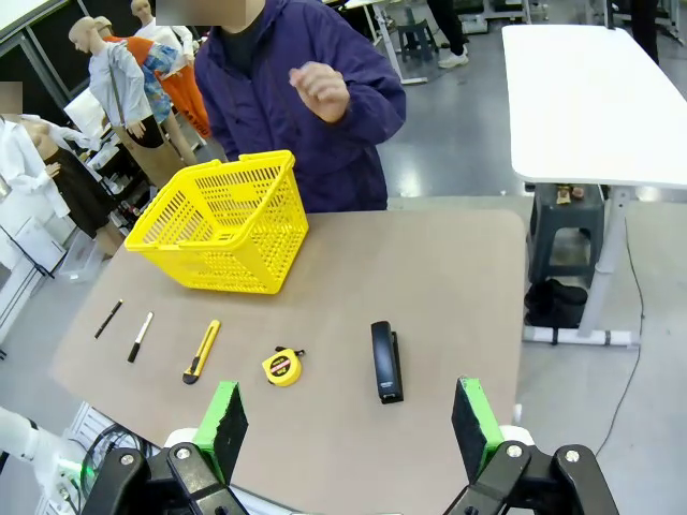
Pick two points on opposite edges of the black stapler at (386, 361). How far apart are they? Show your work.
True size: about 12.1 cm
Opposite edges: (382, 321), (391, 402)
Apparent size = sqrt((391 - 382)^2 + (402 - 321)^2) = 81 px
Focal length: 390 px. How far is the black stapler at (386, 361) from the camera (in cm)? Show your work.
Depth = focal length * true size / apparent size = 390 * 12.1 / 81 = 58.3 cm
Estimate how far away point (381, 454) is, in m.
0.50
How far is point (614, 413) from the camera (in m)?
1.10
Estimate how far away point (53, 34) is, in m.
3.07
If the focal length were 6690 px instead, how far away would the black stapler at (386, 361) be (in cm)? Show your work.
Depth = focal length * true size / apparent size = 6690 * 12.1 / 81 = 999.4 cm
